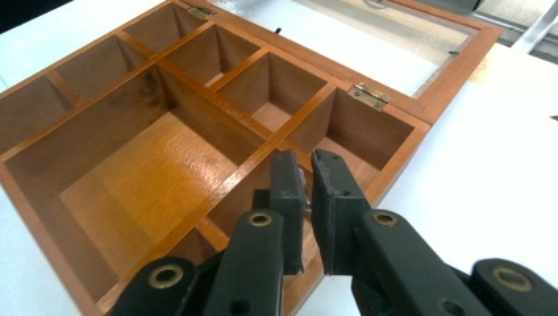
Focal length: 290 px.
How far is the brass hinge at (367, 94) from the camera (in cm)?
19.1
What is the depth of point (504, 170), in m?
0.211
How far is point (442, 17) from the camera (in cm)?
29.0
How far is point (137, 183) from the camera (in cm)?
21.9
